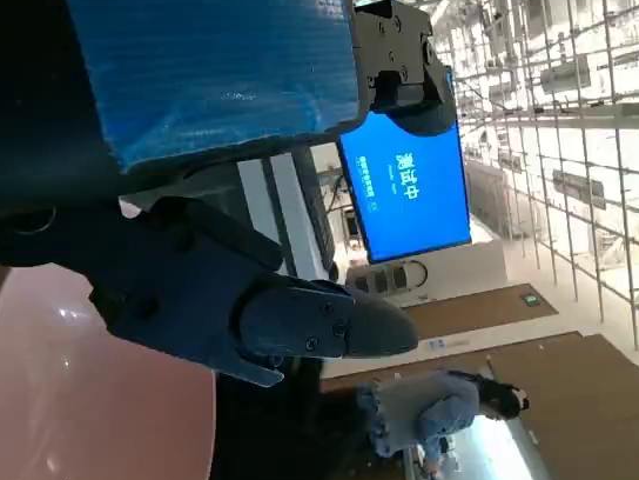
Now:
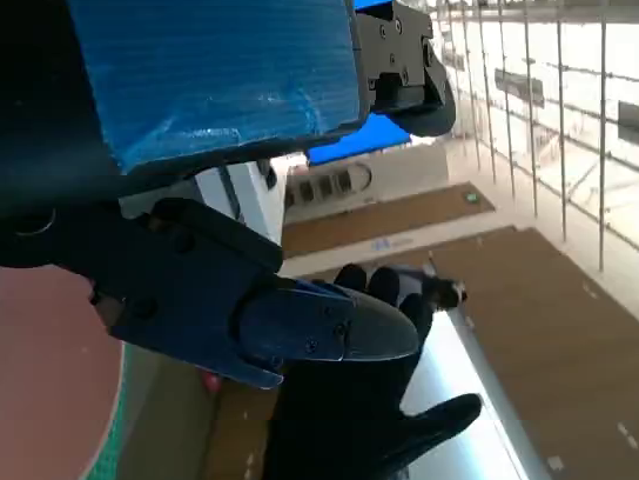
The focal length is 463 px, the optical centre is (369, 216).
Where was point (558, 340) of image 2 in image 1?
[637, 467]
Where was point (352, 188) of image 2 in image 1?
[407, 285]
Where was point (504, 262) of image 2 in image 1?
[569, 371]
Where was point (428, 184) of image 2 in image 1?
[485, 284]
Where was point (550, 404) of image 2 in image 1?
out of view
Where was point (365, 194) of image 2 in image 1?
[420, 292]
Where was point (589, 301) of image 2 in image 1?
out of view
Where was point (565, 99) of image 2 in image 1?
[628, 201]
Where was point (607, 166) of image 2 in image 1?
out of view
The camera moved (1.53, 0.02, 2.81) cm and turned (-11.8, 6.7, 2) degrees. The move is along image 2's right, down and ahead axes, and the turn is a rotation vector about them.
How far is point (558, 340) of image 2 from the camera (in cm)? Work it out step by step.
Same point in image 1: (637, 467)
Lens distortion: small
With the camera's turn undone = (637, 467) rotated by (11.8, -6.7, -2) degrees = (557, 337)
Parallax in y = 337 − 340 = -3 px, too small to triangulate
Estimated depth ≈ 234.7 cm
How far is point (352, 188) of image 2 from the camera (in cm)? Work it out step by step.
Same point in image 1: (407, 285)
Lens distortion: small
With the camera's turn undone = (407, 285) rotated by (11.8, -6.7, -2) degrees = (353, 189)
Parallax in x = 353 − 352 = 1 px, too small to triangulate
Estimated depth ≈ 448.7 cm
